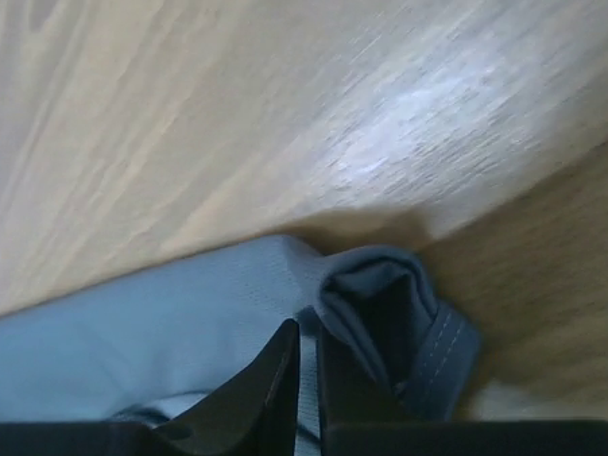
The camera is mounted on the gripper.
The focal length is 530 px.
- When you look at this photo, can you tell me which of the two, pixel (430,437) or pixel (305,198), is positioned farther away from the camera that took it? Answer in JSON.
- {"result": "pixel (305,198)"}
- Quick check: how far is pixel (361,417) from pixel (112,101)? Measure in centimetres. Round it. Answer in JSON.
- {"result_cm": 13}
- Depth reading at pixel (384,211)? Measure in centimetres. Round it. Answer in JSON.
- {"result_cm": 12}
